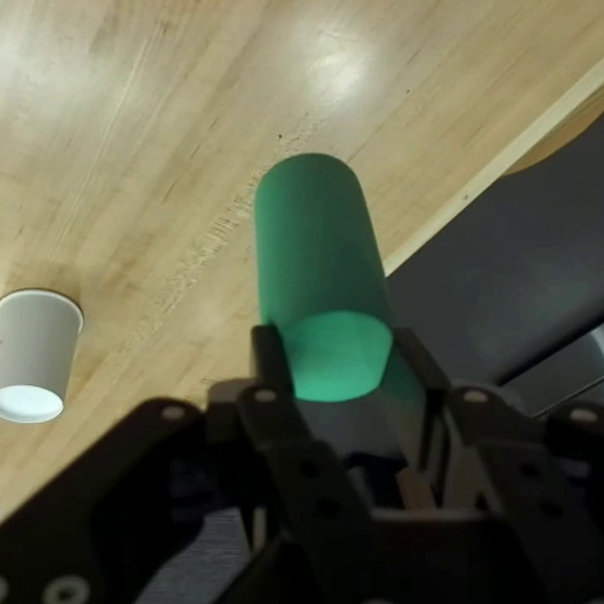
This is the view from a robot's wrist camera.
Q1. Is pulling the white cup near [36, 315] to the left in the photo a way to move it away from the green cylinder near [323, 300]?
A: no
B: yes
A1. B: yes

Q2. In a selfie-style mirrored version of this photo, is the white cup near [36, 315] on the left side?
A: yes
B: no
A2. B: no

